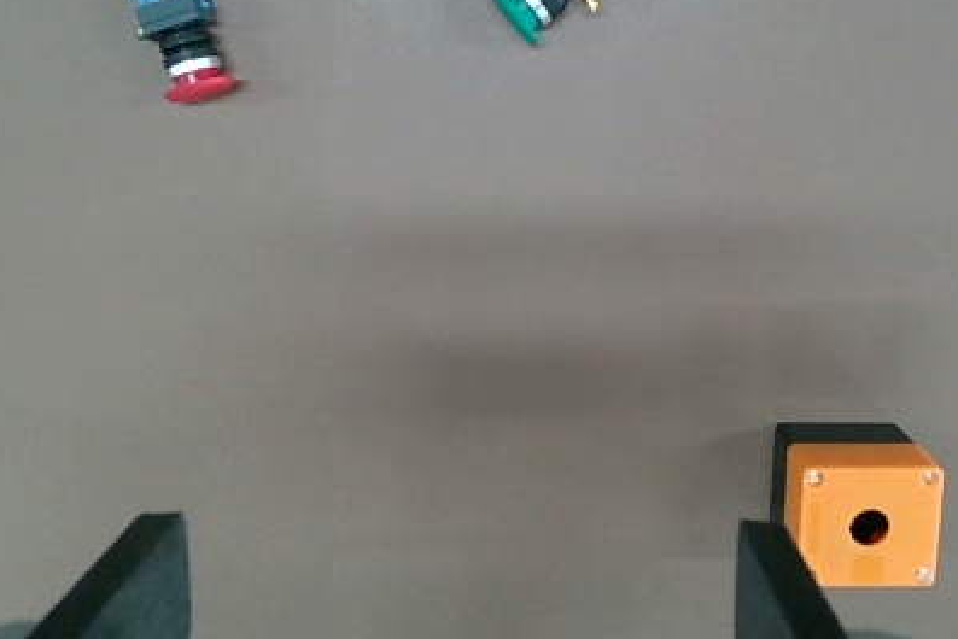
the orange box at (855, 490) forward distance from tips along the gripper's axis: 33 cm
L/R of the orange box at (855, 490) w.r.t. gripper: Right
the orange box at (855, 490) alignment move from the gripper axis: 19 cm right and 14 cm down
